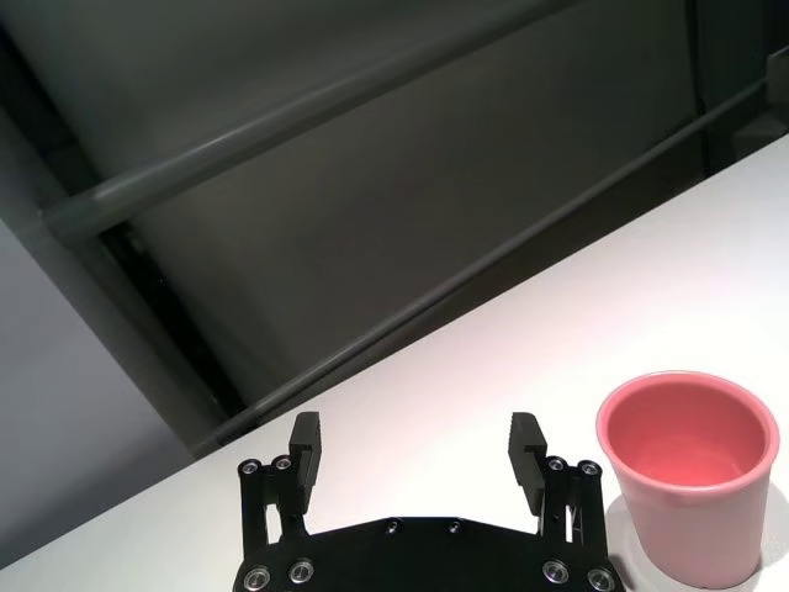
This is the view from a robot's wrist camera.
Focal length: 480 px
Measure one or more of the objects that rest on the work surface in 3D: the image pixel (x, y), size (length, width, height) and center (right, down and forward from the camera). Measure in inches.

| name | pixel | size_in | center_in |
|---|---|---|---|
| pink cup | [692, 455] | [2.5, 2.4, 3.4] | [5.2, 3.5, 8.5] |

